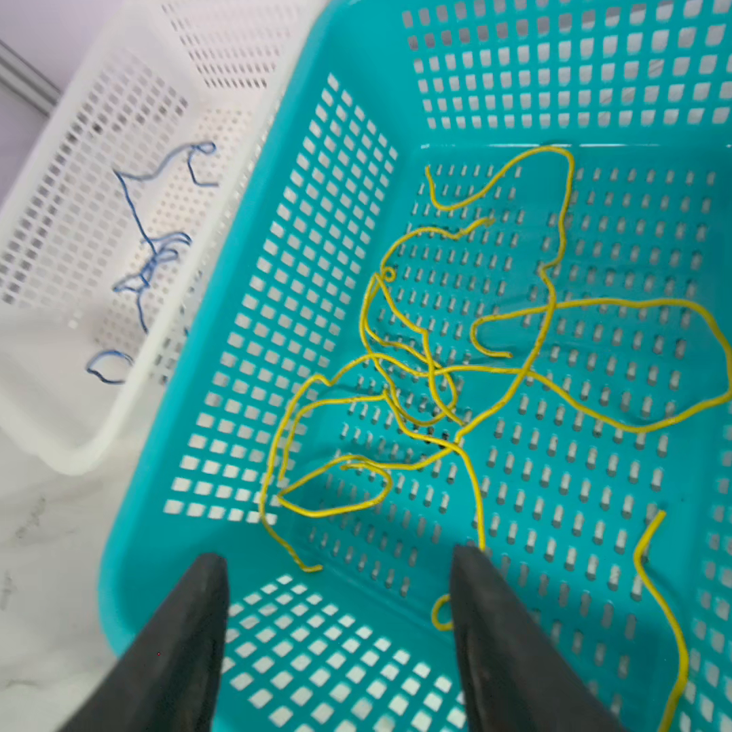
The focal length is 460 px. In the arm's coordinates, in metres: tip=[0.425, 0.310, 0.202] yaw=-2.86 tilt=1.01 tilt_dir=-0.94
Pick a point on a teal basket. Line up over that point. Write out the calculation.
Teal basket: pixel (127, 588)
Spot straight below the gripper: (495, 558)
Error right in the picture ≈ -0.146 m
Error up in the picture ≈ -0.010 m
Picture right, in the arm's axes = (cos(yaw), sin(yaw)) = (cos(-2.86), sin(-2.86)) = (-0.961, -0.278)
Picture up, in the arm's axes = (-sin(yaw), cos(yaw)) = (0.278, -0.961)
Move = error right * picture right + error up * picture up = -0.146 * (-0.961, -0.278) + (-0.010) * (0.278, -0.961) = (0.138, 0.050) m
New position = tip + move = (0.425, 0.310) + (0.138, 0.050) = (0.563, 0.360) m
Length of the move = sqrt(0.138^2 + 0.050^2) = 0.147 m
Lined up before moving (within 0.02 m)? 0.147 >= 0.02, so no
